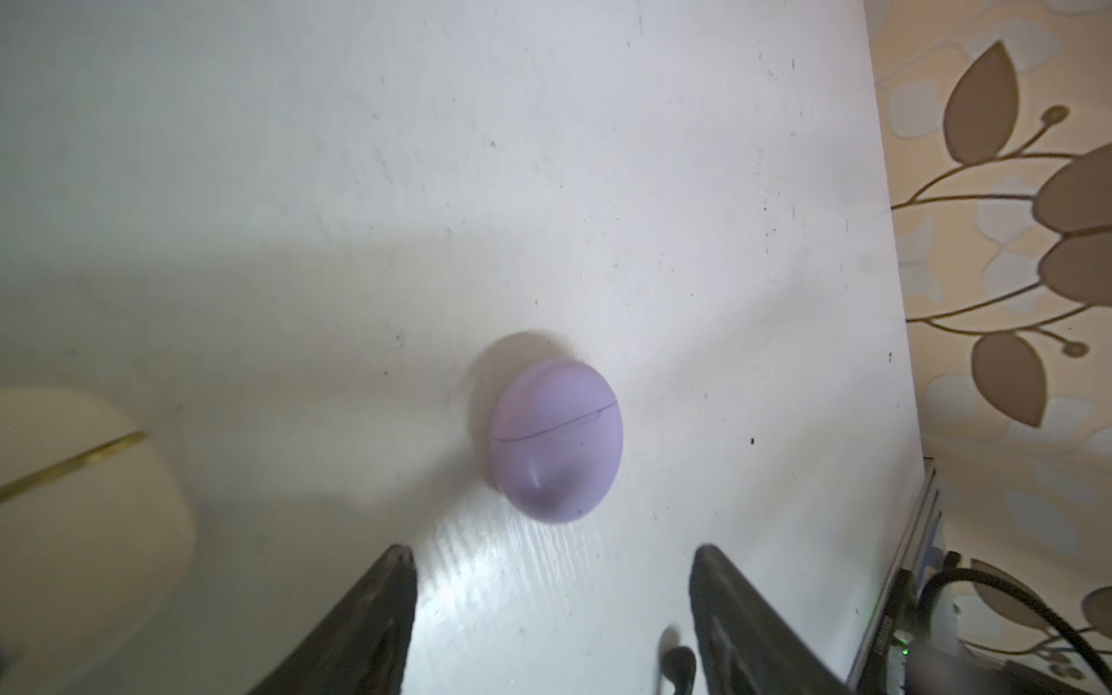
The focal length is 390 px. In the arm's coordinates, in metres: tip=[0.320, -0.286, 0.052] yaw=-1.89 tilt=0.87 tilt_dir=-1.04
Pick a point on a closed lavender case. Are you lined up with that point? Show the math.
Closed lavender case: pixel (553, 430)
Going straight down, the gripper lands at: (480, 533)
Error right in the picture ≈ 0.012 m
Error up in the picture ≈ 0.030 m
Picture right, in the arm's axes = (cos(yaw), sin(yaw)) = (cos(-1.89), sin(-1.89)) = (-0.314, -0.949)
Picture up, in the arm's axes = (-sin(yaw), cos(yaw)) = (0.949, -0.314)
Move = error right × picture right + error up × picture up = 0.012 × (-0.314, -0.949) + 0.030 × (0.949, -0.314) = (0.025, -0.021) m
Target = tip + move = (0.320, -0.286) + (0.025, -0.021) = (0.345, -0.307) m
Length of the move = √(0.025² + (-0.021)²) = 0.033 m
Lined up (within 0.02 m)? 0.033 ≥ 0.02, so no
